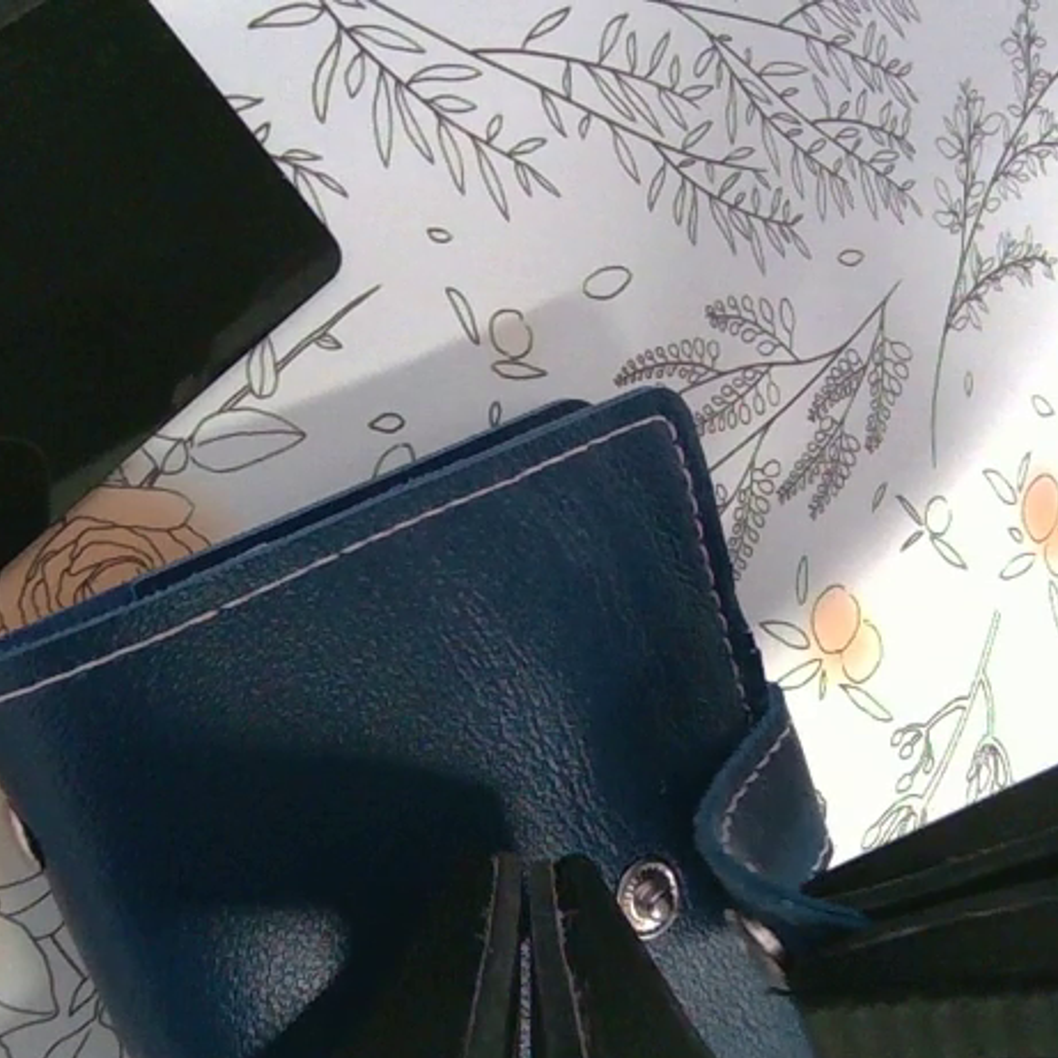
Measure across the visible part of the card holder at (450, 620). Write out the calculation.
True size ≈ 7.6 cm
Edge pixels: (90, 958), (787, 722)
Size in the image = √((787 − 90)² + (958 − 722)²) = 736 px
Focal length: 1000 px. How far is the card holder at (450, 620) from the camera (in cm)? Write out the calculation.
Distance from the camera = focal length × true size / size in the image = 1000 × 7.6 / 736 = 10.3 cm
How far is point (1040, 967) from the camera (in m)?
0.075
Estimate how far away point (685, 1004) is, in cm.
10.9
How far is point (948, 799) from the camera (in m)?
0.163
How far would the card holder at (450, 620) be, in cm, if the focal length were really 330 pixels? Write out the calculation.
Distance from the camera = focal length × true size / size in the image = 330 × 7.6 / 736 = 3.4 cm
